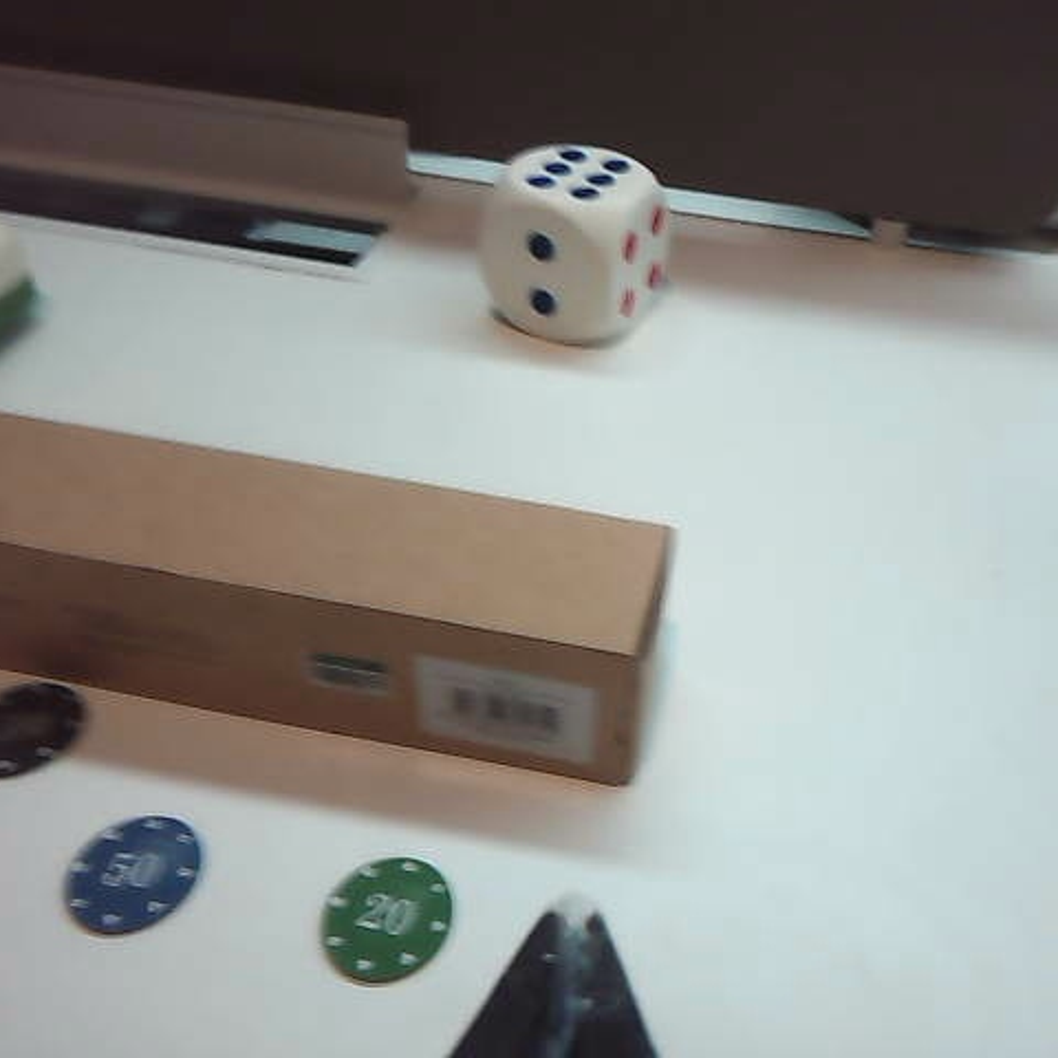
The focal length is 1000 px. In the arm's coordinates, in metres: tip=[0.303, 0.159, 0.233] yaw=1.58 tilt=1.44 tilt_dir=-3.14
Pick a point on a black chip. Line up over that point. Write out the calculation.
Black chip: at (20, 728)
Where the gripper would land: below the image
Gap right in the image ≈ -0.206 m
Gap up in the image ≈ 0.168 m
Image right, in the arm's axes = (cos(yaw), sin(yaw)) = (cos(1.58), sin(1.58)) = (-0.009, 1.000)
Image up, in the arm's axes = (-sin(yaw), cos(yaw)) = (-1.000, -0.009)
Move = gap right × image right + gap up × image up = -0.206 × (-0.009, 1.000) + 0.168 × (-1.000, -0.009) = (-0.166, -0.208) m
New position = tip + move = (0.303, 0.159) + (-0.166, -0.208) = (0.137, -0.049) m
Distance to move = √((-0.166)² + (-0.208)²) = 0.266 m
Lined up to begin with (within 0.02 m)? 0.266 ≥ 0.02, so no
